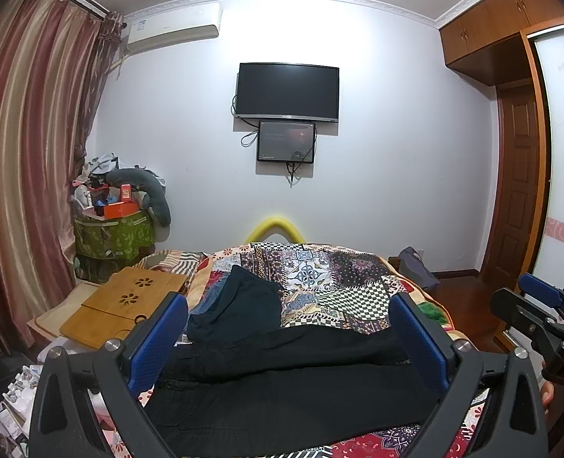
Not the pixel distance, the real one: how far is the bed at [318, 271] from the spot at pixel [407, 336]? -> Around 88 cm
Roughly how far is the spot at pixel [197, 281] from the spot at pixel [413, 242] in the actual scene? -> Around 177 cm
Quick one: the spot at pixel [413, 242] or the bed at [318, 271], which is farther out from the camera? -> The spot at pixel [413, 242]
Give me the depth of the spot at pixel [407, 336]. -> Around 9 cm
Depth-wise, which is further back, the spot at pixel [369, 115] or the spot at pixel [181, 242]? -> The spot at pixel [181, 242]
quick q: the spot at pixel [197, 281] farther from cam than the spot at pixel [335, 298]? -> Yep
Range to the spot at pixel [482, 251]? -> Around 185 cm
